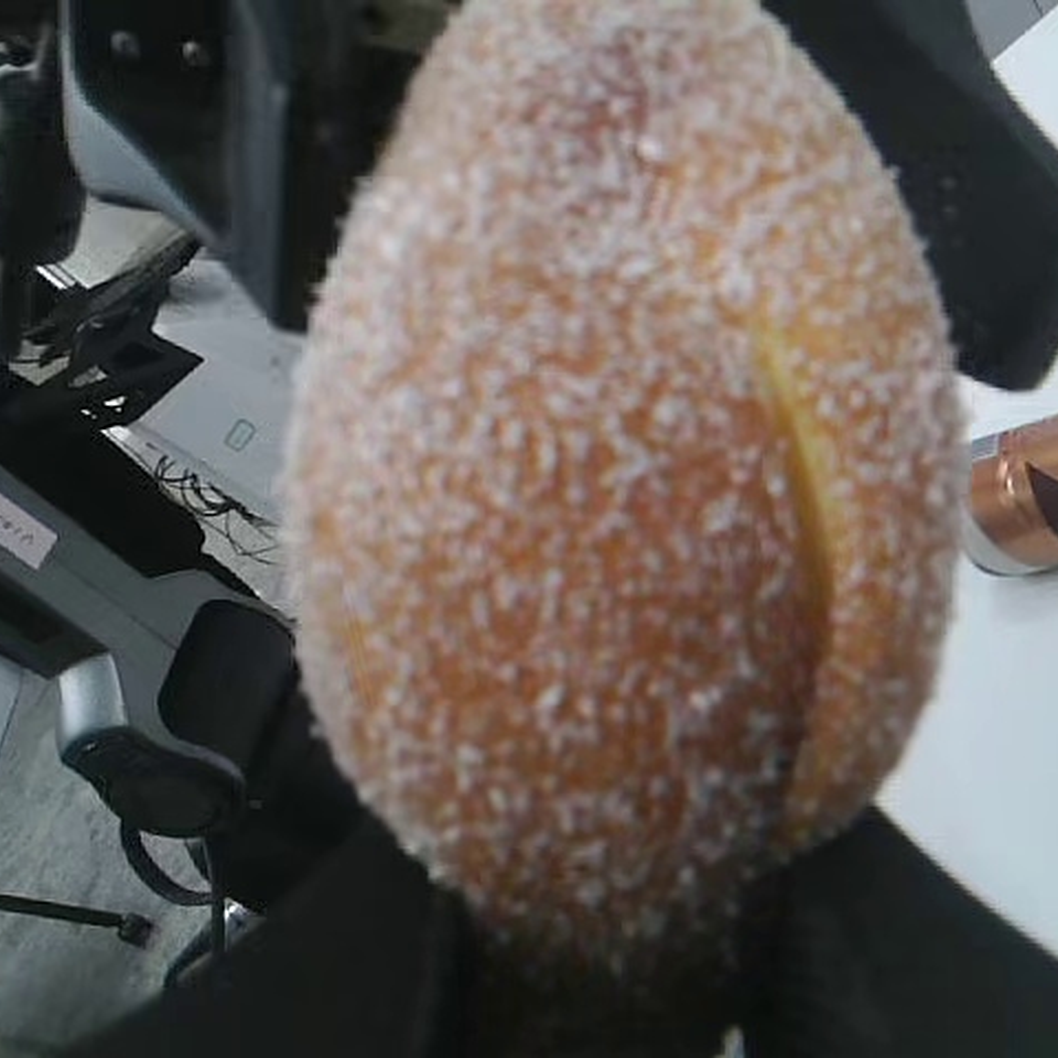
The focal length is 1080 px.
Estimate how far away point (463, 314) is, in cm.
7.1
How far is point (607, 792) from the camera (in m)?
0.072
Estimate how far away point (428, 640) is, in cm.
7.2
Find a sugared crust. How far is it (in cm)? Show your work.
Position in the image: (620, 463)
Endpoints: (285, 506), (962, 506)
Size in the image = 962 - 285 = 677 px
Physical size ≈ 4.8 cm
Depth = focal length * physical size / size in the image = 1080 * 4.8 / 677 = 7.7 cm
